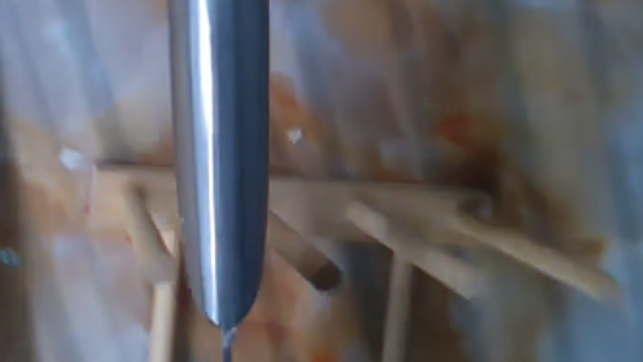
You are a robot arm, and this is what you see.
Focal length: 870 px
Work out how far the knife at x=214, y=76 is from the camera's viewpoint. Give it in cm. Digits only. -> 14.0
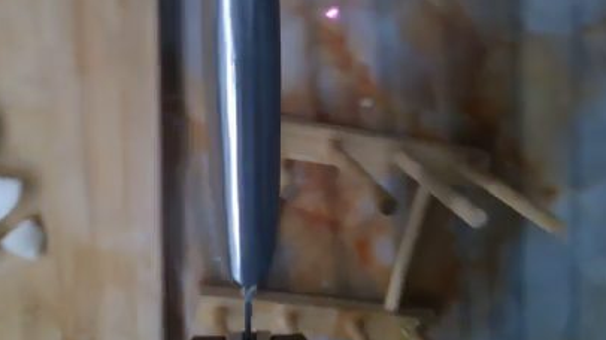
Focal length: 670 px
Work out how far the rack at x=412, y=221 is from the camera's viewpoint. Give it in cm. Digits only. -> 42.4
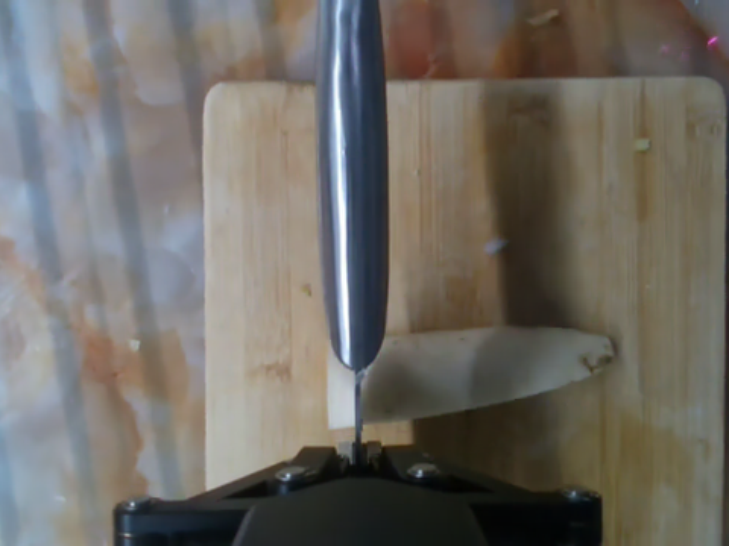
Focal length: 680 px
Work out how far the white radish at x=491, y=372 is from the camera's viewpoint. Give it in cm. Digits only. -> 29.2
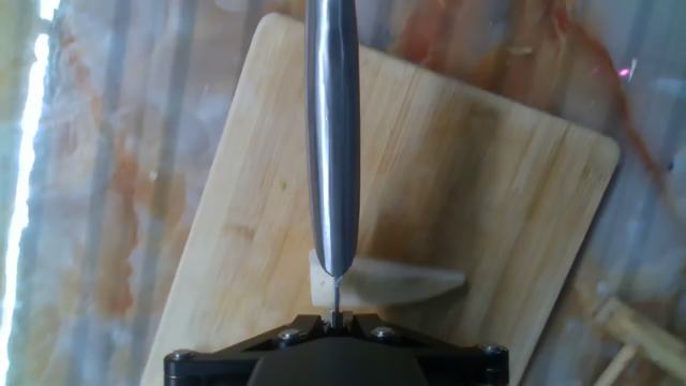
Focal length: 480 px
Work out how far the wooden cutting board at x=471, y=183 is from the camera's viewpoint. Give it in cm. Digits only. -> 20.0
